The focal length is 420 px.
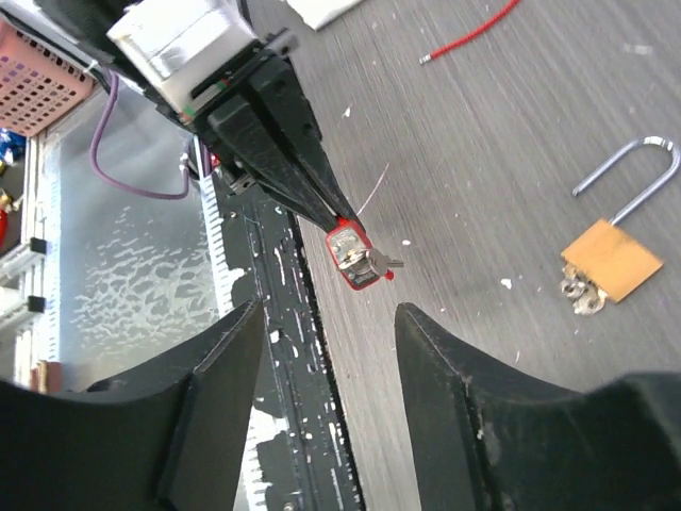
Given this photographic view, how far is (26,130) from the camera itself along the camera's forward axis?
87.1cm

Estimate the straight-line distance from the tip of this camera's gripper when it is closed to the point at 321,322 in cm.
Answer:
31.5

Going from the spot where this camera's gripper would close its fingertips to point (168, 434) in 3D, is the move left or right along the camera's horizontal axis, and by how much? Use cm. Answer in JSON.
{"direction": "left", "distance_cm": 2.3}

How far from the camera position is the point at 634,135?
14.04 inches

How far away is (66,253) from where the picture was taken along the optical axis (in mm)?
727

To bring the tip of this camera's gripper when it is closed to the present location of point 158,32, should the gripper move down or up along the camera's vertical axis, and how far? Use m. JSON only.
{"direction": "up", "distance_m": 0.113}

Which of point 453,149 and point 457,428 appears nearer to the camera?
point 457,428

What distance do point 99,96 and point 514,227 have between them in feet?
2.66

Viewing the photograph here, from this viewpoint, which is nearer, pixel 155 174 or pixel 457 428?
pixel 457 428

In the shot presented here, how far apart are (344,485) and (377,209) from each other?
0.928ft

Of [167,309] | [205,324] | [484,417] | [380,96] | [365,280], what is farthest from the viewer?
[167,309]

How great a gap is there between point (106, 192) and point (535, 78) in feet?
2.19

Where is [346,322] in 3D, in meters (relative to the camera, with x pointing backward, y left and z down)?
(-0.444, -0.012, 0.065)

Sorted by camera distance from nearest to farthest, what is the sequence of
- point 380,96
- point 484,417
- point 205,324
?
point 484,417 → point 380,96 → point 205,324

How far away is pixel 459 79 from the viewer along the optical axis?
1.476ft

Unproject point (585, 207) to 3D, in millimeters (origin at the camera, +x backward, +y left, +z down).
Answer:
(-361, -219, -46)

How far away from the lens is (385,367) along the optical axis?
1.351 feet

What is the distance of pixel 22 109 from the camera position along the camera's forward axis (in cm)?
81.7

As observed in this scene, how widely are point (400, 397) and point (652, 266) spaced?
0.23 metres

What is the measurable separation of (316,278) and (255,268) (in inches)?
3.47

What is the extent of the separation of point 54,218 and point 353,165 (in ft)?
2.03

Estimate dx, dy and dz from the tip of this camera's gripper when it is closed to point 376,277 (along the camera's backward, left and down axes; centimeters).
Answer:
(-6.2, -2.3, -0.9)

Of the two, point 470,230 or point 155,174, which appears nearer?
point 470,230

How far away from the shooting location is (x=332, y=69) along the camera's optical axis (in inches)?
21.29

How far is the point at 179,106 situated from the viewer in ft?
0.74

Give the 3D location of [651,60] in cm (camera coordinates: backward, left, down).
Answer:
(-36.4, -27.9, -17.6)

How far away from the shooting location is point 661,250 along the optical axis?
0.33 meters
